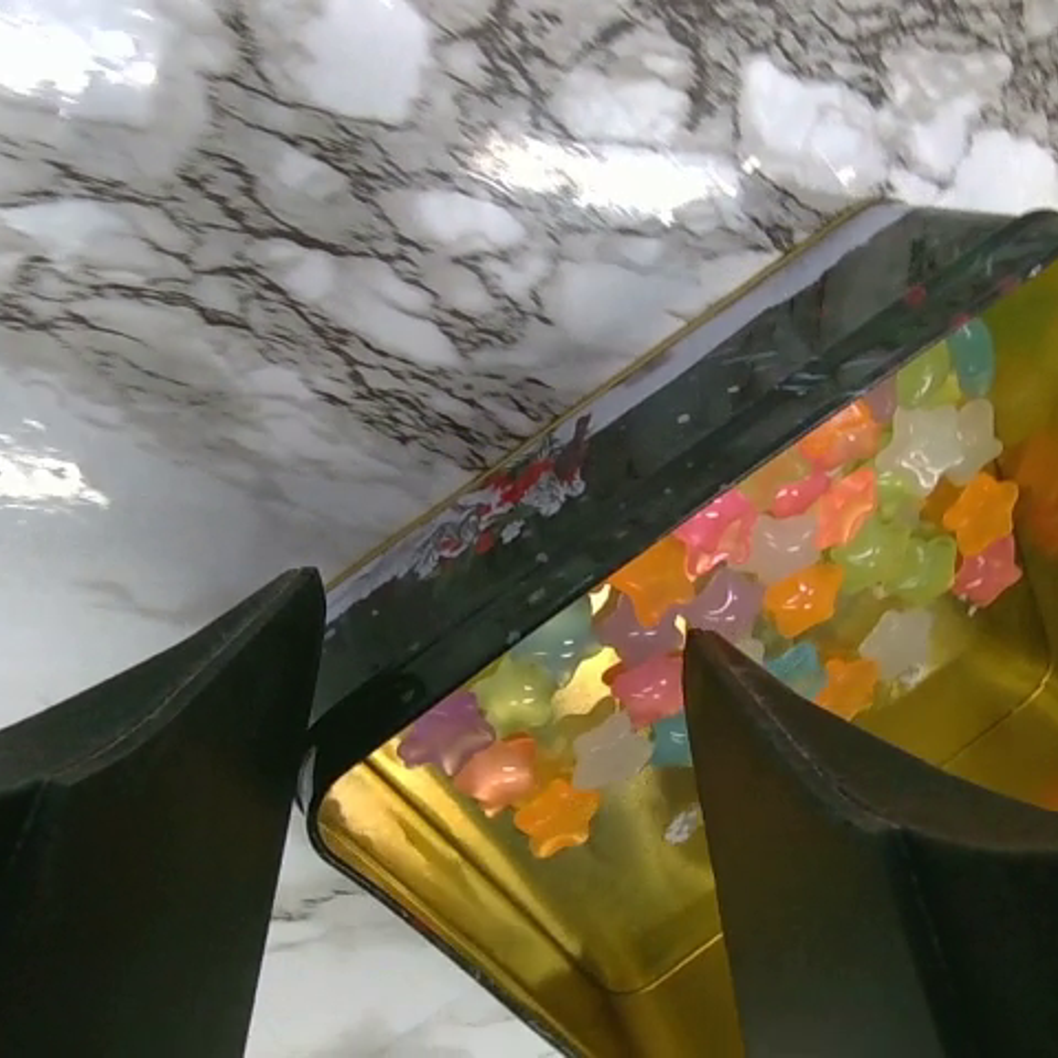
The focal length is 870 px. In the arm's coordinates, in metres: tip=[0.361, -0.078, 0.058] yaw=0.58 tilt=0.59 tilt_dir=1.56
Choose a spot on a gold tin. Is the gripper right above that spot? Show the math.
Gold tin: at (1050, 693)
Going straight down, the gripper lands at: (445, 558)
Gap right in the image ~ 0.155 m
Gap up in the image ~ -0.051 m
Image right, in the arm's axes = (cos(yaw), sin(yaw)) = (cos(0.58), sin(0.58)) = (0.836, 0.548)
Image up, in the arm's axes = (-sin(yaw), cos(yaw)) = (-0.548, 0.836)
Move = gap right * image right + gap up * image up = 0.155 * (0.836, 0.548) + (-0.051) * (-0.548, 0.836) = (0.158, 0.042) m
New position = tip + move = (0.361, -0.078) + (0.158, 0.042) = (0.519, -0.036) m
Distance to move = sqrt(0.158**2 + 0.042**2) = 0.163 m
Lined up (within 0.02 m)? 0.163 >= 0.02, so no
